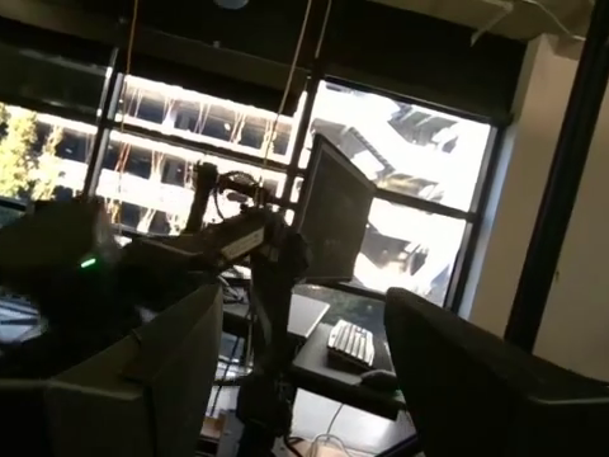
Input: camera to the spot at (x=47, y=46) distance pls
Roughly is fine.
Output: 3.07 meters
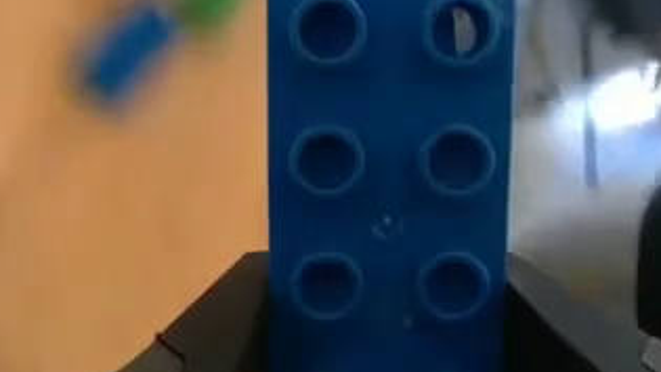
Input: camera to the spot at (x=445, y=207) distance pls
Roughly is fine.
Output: 0.09 meters
